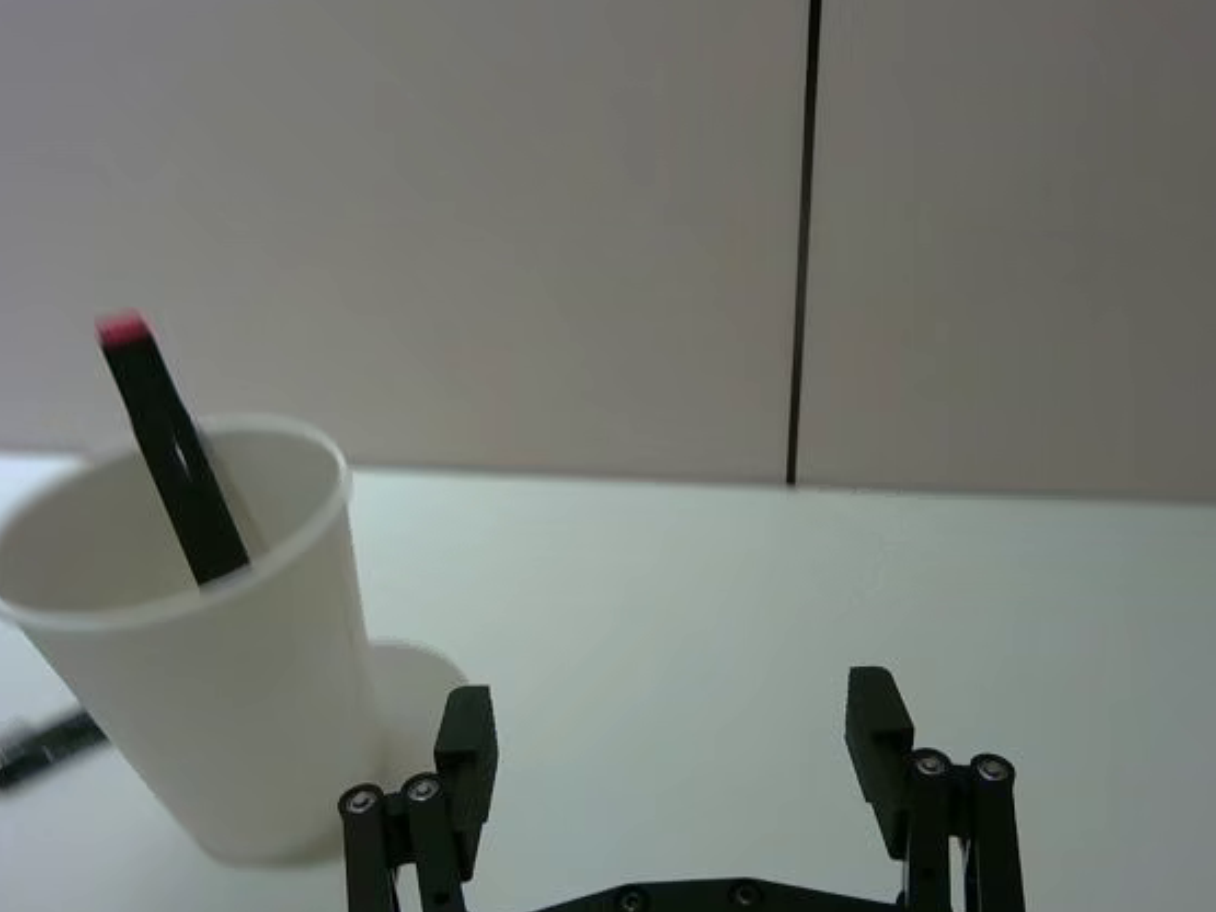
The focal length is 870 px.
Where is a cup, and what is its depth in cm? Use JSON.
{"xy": [228, 689], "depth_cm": 22.3}
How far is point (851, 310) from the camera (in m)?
0.367
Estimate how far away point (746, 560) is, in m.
0.386
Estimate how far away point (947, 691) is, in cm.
33.2
